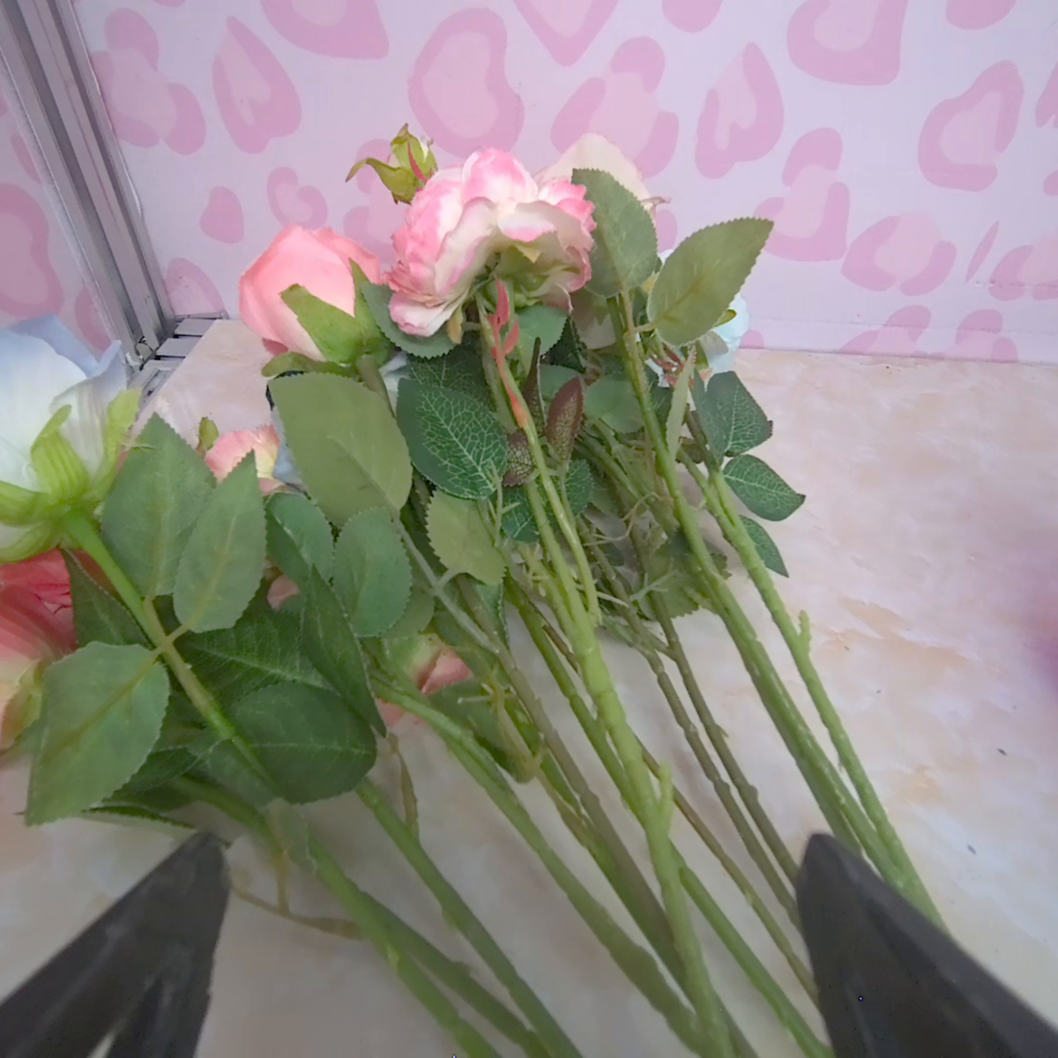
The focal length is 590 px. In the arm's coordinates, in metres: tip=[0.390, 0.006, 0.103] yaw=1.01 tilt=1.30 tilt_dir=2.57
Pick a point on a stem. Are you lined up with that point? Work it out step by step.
Stem: at (454, 909)
Going straight down, the gripper lands at: (494, 998)
Gap right in the picture ≈ -0.011 m
Gap up in the picture ≈ 0.016 m
Picture right, in the arm's axes = (cos(yaw), sin(yaw)) = (cos(1.01), sin(1.01)) = (0.532, 0.847)
Picture up, in the arm's axes = (-sin(yaw), cos(yaw)) = (-0.847, 0.532)
Move = gap right * picture right + gap up * picture up = -0.011 * (0.532, 0.847) + 0.016 * (-0.847, 0.532) = (-0.019, -0.001) m
Goal = tip + move = (0.390, 0.006) + (-0.019, -0.001) = (0.371, 0.005) m
Length of the move = sqrt((-0.019)^2 + (-0.001)^2) = 0.019 m
Lined up (within 0.02 m)? 0.019 < 0.02, so yes
